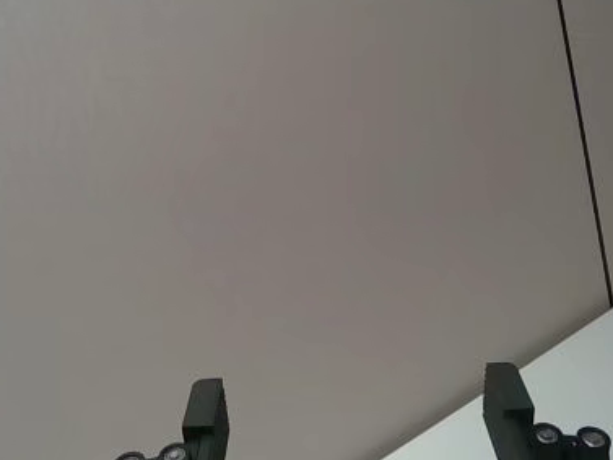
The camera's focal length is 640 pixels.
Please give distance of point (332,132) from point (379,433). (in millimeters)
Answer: approx. 206 millimetres
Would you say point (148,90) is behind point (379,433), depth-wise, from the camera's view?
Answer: no
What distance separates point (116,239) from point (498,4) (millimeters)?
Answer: approx. 285 millimetres
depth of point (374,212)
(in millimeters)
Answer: approx. 405 millimetres
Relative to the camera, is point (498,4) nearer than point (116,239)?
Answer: no
